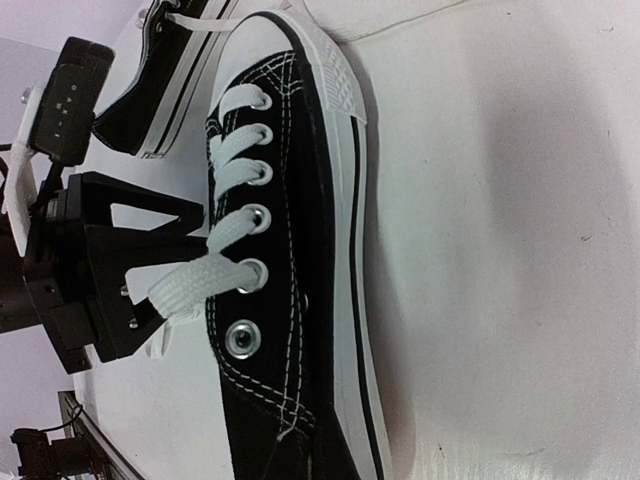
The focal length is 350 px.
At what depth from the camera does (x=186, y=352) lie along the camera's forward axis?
8.90 inches

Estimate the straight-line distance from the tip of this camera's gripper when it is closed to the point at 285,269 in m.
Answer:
0.04

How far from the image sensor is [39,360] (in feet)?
1.65

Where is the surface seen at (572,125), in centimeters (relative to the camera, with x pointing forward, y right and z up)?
(8.7, 8.6, 3.8)

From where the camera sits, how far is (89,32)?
1.801ft

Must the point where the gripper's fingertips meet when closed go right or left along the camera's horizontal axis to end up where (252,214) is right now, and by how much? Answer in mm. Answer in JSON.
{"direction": "left", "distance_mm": 21}

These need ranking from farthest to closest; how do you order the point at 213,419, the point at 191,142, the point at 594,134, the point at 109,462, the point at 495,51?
the point at 109,462, the point at 191,142, the point at 213,419, the point at 495,51, the point at 594,134

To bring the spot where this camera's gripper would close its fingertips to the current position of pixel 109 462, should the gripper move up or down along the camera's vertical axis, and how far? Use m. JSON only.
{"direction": "down", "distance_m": 0.250}

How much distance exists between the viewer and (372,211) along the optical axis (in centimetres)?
13.8

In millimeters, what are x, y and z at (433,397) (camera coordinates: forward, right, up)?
(114, 45, -58)

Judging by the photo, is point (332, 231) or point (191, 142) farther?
point (191, 142)

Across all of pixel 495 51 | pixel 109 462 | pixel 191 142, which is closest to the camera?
pixel 495 51

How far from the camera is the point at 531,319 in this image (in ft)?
0.31

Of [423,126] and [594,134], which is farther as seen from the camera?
[423,126]

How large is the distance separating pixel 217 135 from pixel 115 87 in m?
0.47

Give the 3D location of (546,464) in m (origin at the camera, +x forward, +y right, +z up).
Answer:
(0.082, 0.080, -0.076)

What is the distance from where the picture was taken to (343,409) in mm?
93

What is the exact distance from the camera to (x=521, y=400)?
9.2 cm

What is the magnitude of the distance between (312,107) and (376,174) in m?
0.04

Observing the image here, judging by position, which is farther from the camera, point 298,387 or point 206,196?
point 206,196

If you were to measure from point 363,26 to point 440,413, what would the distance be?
174mm

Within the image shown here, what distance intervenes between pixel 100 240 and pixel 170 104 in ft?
0.53

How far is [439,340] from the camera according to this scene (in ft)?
0.38

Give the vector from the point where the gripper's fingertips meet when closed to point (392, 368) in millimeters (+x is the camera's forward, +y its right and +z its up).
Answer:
(32, 29, 2)

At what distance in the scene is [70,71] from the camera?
0.326 ft

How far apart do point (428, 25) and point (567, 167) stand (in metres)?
0.08

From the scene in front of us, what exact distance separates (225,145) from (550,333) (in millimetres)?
133
